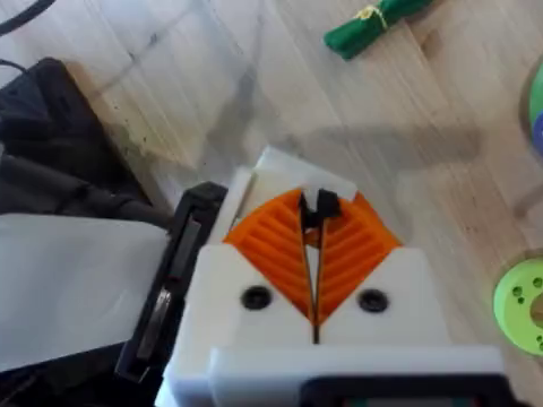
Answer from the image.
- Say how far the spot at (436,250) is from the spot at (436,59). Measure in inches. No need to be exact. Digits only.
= 7
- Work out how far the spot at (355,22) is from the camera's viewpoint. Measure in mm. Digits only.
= 344
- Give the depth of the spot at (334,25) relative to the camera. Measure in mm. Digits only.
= 371
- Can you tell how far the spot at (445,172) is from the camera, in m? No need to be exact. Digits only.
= 0.37
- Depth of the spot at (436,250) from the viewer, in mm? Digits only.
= 380
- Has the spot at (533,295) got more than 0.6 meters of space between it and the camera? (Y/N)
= N
